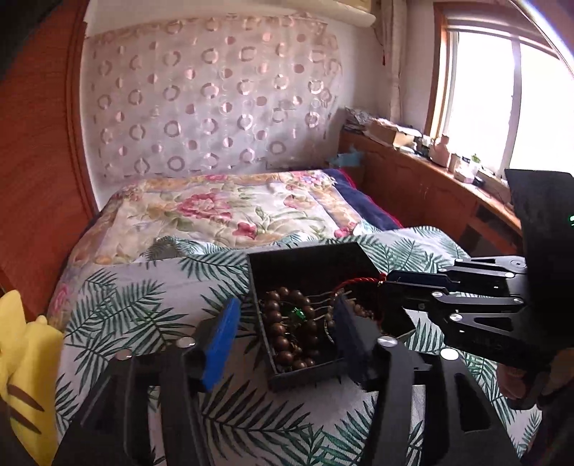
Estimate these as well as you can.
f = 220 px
[INFO] the surface at x=413, y=221 depth (from camera): 1.4 m
[INFO] the wooden beads seen at x=283, y=323 camera distance: 0.2 m
[INFO] est. distance the surface at x=449, y=133 to the wooden beads seen at x=283, y=323: 2.1 m
[INFO] Distance (the surface at x=314, y=418, the surface at x=170, y=109): 2.1 m
[INFO] the surface at x=170, y=109 depth: 1.4 m
[INFO] sensor-to-surface at x=309, y=165 distance: 2.1 m
[INFO] less depth (the surface at x=314, y=418 vs the surface at x=109, y=182): the surface at x=314, y=418
